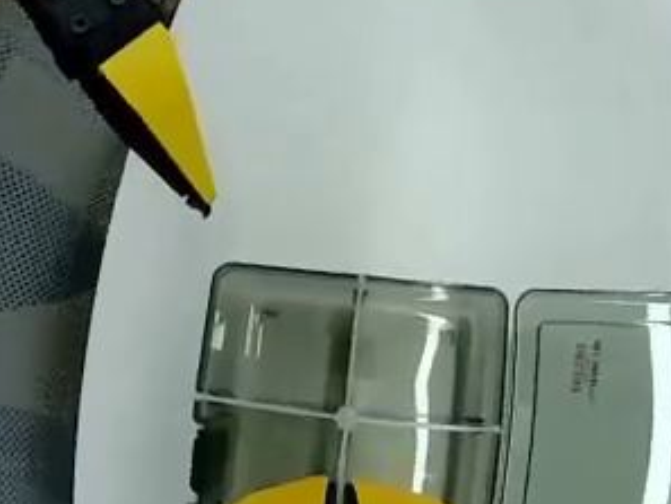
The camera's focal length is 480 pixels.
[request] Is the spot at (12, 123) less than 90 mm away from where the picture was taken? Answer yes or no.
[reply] no
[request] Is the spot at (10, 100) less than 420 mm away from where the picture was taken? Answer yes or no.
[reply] yes
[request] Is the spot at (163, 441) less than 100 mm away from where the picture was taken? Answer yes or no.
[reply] no
